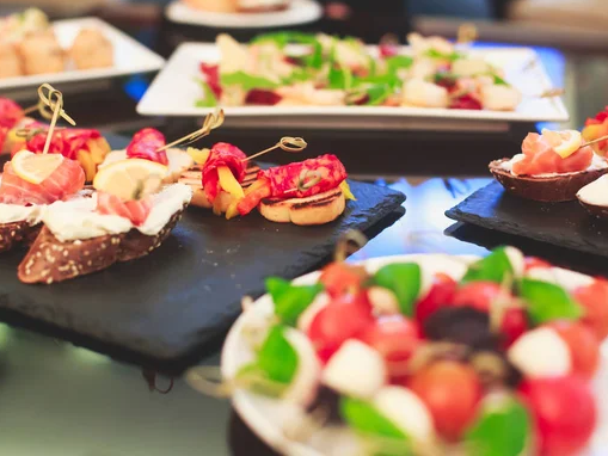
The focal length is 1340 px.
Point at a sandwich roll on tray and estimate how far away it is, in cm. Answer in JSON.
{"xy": [106, 223], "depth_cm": 65.8}
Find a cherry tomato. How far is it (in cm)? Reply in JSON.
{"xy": [448, 395], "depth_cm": 50.1}
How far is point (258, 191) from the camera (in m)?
0.743
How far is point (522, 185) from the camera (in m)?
0.753
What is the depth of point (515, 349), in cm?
52.8
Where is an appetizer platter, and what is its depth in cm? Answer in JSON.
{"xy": [352, 82], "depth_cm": 97.4}
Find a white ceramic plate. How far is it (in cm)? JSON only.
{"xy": [188, 93], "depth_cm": 100.4}
